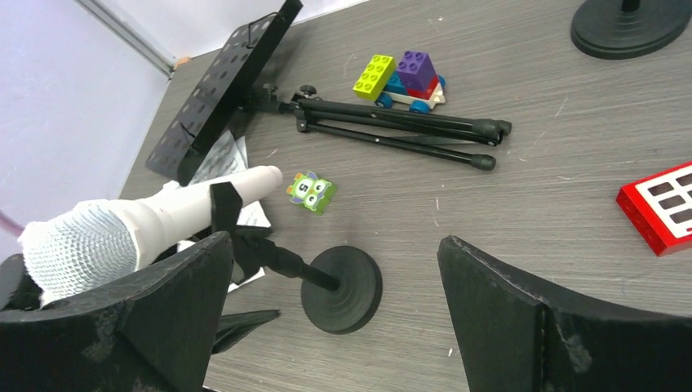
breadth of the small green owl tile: 1.8 in.
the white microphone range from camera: 6.8 in.
